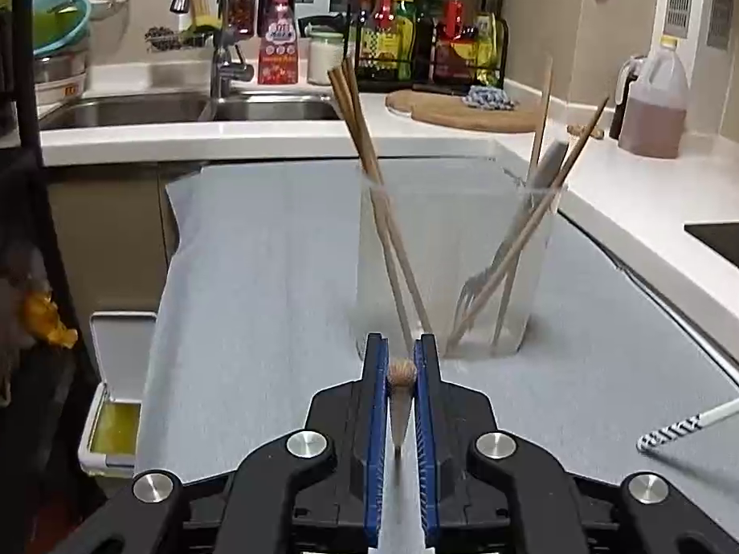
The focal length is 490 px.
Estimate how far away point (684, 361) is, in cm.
40.2
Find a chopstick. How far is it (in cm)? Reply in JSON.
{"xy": [546, 204], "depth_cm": 35.8}
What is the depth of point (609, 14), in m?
0.944
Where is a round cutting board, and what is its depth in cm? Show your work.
Location: (439, 109)
Endpoints: (386, 104), (537, 121)
Span in the image = √((537 − 386)² + (121 − 104)²) = 152 px
Real span ≈ 32.2 cm
Depth = focal length × real span / span in the image = 490 × 32.2 / 152 = 103.8 cm
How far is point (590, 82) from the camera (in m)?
1.006
